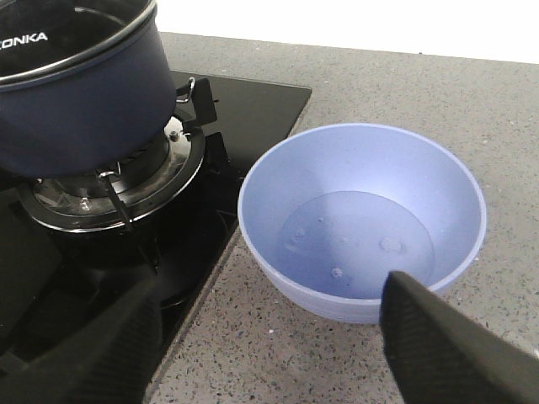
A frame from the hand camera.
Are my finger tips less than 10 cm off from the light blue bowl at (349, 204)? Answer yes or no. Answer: No.
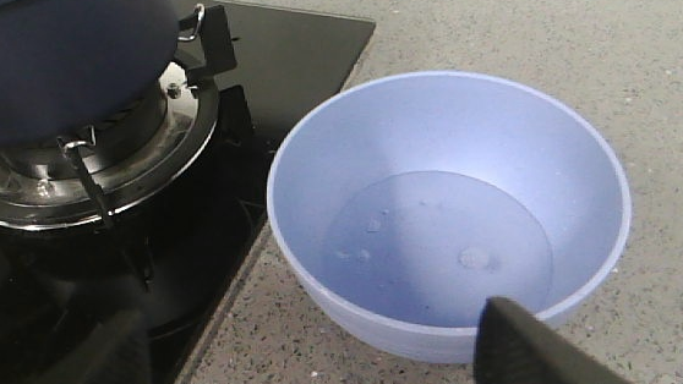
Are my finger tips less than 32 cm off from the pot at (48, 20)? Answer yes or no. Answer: Yes.
